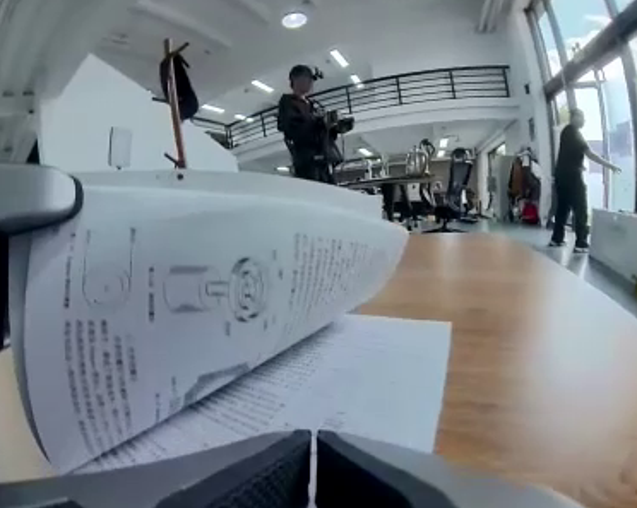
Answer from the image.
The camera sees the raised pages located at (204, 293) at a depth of 13.0 cm.
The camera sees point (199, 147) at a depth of 445.6 cm.
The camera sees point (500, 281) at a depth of 33.0 cm.
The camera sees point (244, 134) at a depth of 648.0 cm.
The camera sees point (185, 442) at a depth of 11.3 cm.
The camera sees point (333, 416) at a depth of 13.1 cm.
